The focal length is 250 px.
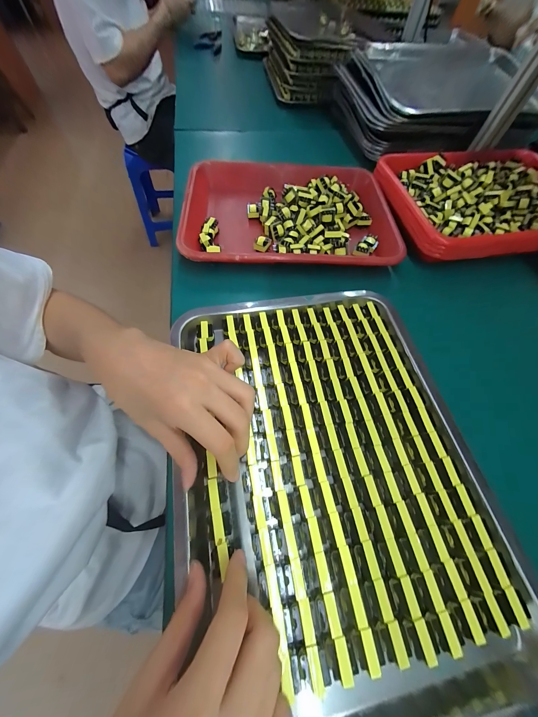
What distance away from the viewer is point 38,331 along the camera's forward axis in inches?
10.89

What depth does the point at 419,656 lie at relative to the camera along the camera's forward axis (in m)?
0.18

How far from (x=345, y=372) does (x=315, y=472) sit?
113 mm

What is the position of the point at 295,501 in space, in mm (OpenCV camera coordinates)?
(24, 127, 219)

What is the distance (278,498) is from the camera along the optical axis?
21.8 cm

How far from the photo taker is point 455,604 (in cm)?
19.3

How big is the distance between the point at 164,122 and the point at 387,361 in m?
1.38

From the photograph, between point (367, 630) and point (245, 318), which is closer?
point (367, 630)

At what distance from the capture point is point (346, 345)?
0.988ft

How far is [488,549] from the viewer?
0.21 meters

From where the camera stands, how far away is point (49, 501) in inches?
8.20

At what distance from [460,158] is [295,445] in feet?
2.08

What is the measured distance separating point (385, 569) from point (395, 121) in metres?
0.69

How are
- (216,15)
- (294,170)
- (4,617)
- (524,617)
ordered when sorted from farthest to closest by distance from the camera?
(216,15) → (294,170) → (524,617) → (4,617)

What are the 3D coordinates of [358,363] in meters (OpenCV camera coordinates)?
(0.106, 0.006, 0.290)

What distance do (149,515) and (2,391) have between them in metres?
0.24

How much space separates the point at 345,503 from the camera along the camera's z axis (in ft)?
0.73

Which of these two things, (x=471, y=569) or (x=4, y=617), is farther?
(x=471, y=569)

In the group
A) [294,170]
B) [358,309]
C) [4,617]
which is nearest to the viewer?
[4,617]

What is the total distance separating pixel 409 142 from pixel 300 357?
1.747 feet

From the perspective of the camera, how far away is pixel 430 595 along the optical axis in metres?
0.19

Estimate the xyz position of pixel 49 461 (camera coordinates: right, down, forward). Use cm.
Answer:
(-19.1, 9.0, 21.3)
